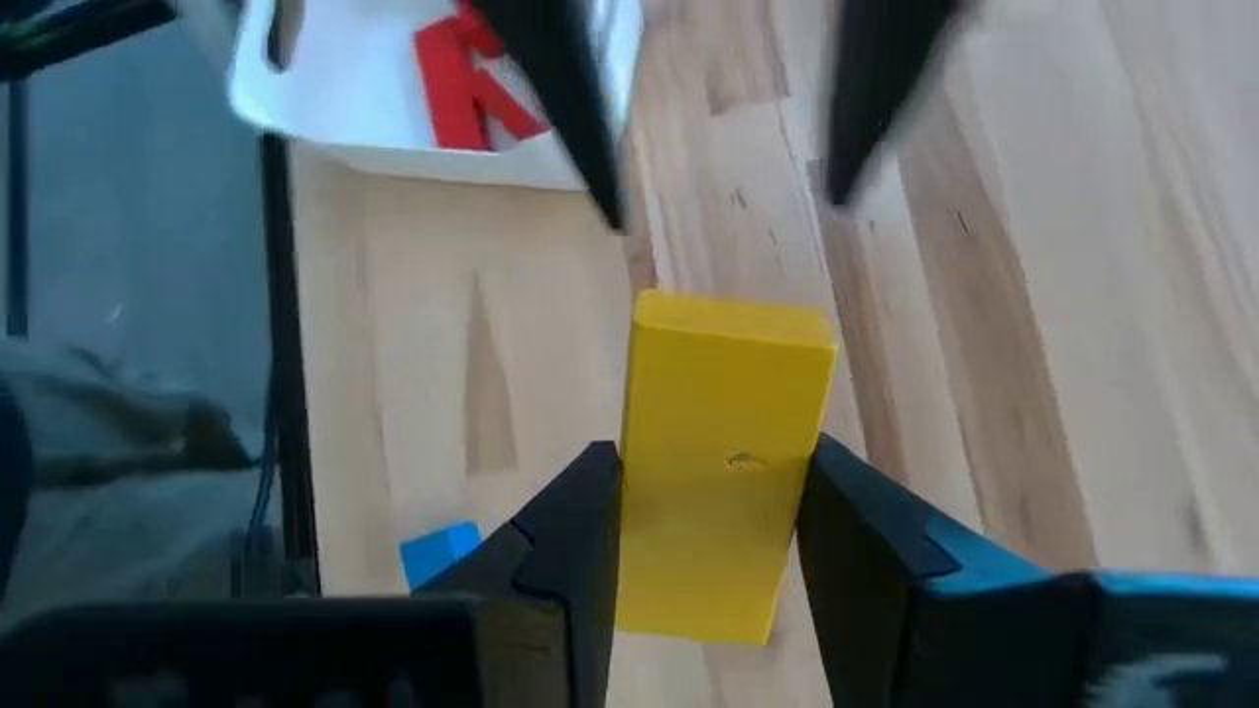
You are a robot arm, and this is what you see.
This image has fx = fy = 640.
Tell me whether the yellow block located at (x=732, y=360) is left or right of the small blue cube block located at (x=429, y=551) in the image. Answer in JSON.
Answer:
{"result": "right"}
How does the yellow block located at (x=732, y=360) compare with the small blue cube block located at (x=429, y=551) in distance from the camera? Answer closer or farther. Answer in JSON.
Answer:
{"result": "closer"}
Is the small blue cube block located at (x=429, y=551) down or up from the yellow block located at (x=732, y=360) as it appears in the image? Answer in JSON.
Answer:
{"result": "down"}
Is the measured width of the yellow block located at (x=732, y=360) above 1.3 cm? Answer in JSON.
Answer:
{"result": true}
